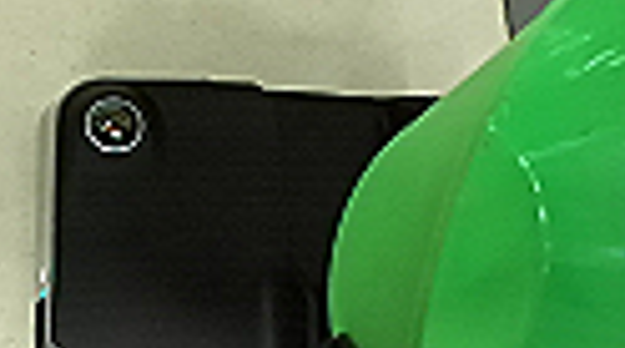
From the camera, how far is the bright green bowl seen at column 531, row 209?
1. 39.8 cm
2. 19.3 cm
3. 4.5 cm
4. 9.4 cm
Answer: 2
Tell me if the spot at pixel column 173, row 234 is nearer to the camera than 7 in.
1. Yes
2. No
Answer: 2
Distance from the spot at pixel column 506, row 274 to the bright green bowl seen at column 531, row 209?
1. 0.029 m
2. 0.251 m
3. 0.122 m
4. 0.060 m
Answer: 1
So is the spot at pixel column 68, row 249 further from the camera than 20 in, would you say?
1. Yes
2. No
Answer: 2
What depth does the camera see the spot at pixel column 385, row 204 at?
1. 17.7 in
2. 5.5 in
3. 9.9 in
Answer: 2
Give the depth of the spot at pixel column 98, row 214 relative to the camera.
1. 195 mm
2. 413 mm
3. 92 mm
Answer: 2
